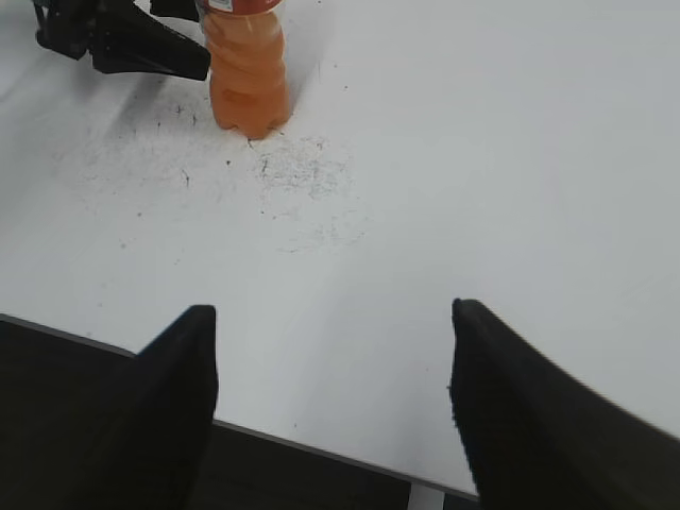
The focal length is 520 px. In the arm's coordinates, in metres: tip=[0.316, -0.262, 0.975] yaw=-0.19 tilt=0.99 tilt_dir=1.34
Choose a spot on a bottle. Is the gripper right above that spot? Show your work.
Bottle: pixel (245, 75)
Going straight down, the gripper lands at: (312, 476)
Error right in the image ~ -0.048 m
Error up in the image ~ 0.235 m
Image right, in the arm's axes = (cos(yaw), sin(yaw)) = (cos(-0.19), sin(-0.19)) = (0.982, -0.189)
Image up, in the arm's axes = (-sin(yaw), cos(yaw)) = (0.189, 0.982)
Move = error right * image right + error up * image up = -0.048 * (0.982, -0.189) + 0.235 * (0.189, 0.982) = (-0.003, 0.240) m
New position = tip + move = (0.316, -0.262) + (-0.003, 0.240) = (0.313, -0.022) m
Length of the move = sqrt((-0.003)**2 + 0.240**2) = 0.240 m
Lined up (within 0.02 m)? 0.240 >= 0.02, so no
